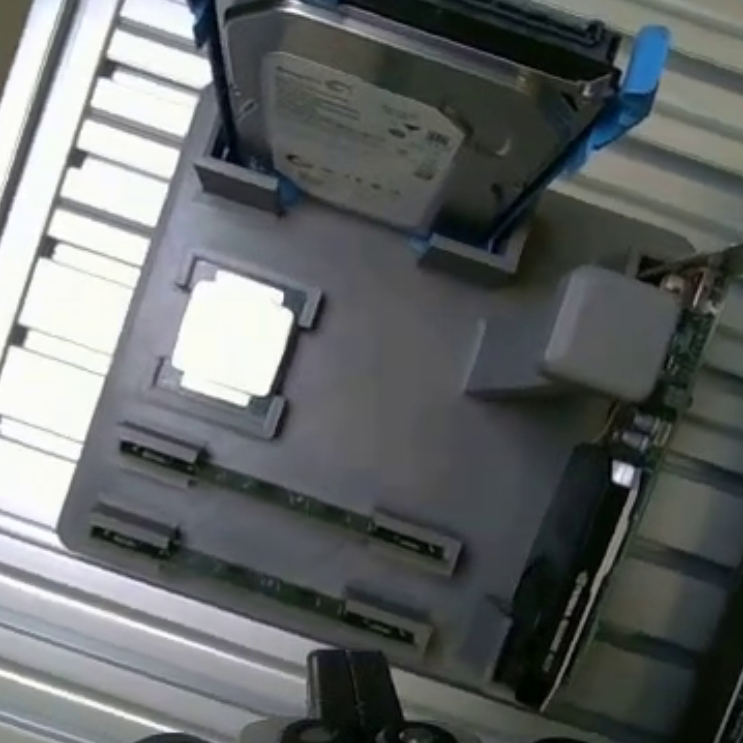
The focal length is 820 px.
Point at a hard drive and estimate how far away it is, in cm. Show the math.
Location: (423, 102)
Endpoints: (218, 27), (574, 151)
Apparent size = √((574 − 218)² + (151 − 27)²) = 377 px
Real size ≈ 10.0 cm
Distance = focal length × real size / apparent size = 820 × 10.0 / 377 = 21.8 cm
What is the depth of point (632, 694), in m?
0.35
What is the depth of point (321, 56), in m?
0.21
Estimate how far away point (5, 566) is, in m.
0.36
